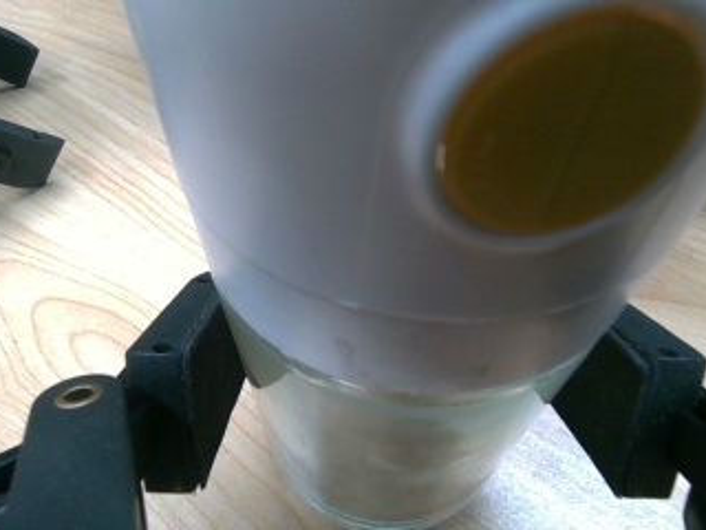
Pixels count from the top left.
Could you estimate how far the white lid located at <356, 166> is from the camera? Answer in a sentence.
The white lid located at <356, 166> lies at roughly 3.7 centimeters from the camera.
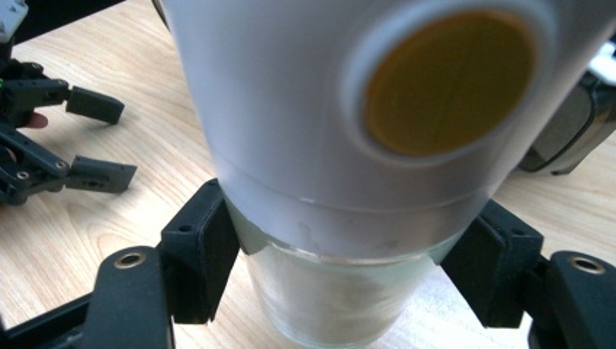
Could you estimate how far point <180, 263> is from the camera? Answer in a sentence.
Point <180, 263> lies at roughly 6.6 centimeters from the camera.
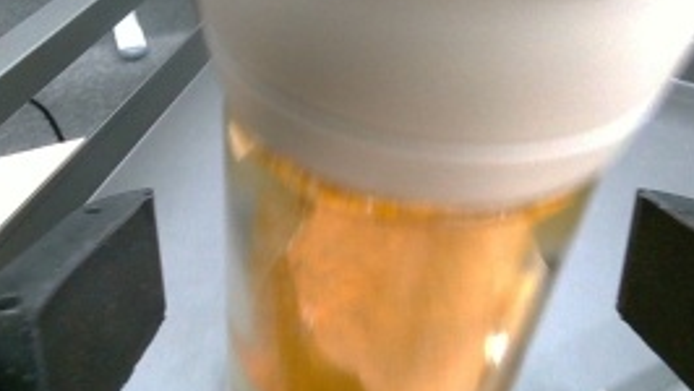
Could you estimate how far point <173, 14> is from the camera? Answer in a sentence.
Point <173, 14> lies at roughly 162.0 centimeters from the camera.
